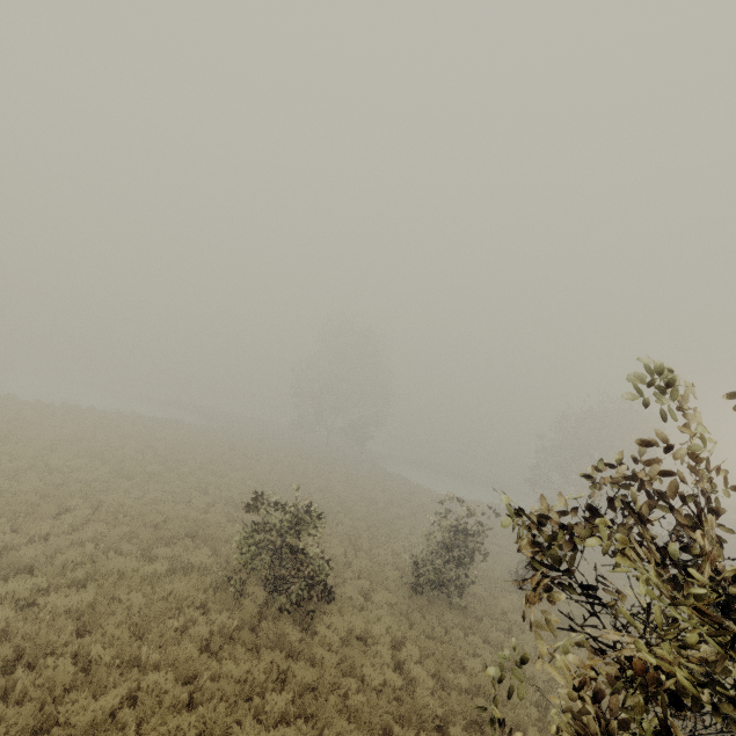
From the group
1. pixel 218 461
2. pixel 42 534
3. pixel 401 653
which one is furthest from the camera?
pixel 218 461

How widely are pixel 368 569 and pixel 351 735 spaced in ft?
23.6

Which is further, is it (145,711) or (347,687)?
(347,687)

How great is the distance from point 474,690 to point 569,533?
31.0 ft

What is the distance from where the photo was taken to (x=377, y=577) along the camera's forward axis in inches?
525

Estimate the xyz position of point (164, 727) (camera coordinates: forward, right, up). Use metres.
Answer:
(5.71, -3.16, -5.57)

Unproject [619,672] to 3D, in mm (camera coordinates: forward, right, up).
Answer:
(2635, 1785, -2175)

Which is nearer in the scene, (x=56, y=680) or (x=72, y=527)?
(x=56, y=680)

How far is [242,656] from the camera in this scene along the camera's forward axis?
7830 mm

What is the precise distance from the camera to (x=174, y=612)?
29.3ft

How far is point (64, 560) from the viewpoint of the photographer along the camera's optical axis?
921 cm

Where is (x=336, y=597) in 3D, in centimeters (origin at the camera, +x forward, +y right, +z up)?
(1186, -101, -739)

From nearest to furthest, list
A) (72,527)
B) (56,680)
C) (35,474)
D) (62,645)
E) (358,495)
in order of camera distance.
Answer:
(56,680) → (62,645) → (72,527) → (35,474) → (358,495)

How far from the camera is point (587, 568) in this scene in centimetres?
2369

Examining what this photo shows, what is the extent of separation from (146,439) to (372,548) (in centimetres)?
1779

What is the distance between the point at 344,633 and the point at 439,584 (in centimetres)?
429

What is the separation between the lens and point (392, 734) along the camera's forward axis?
24.5 ft

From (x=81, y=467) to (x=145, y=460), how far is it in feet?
11.7

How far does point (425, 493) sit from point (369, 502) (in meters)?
12.6

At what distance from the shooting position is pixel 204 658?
7.53 meters
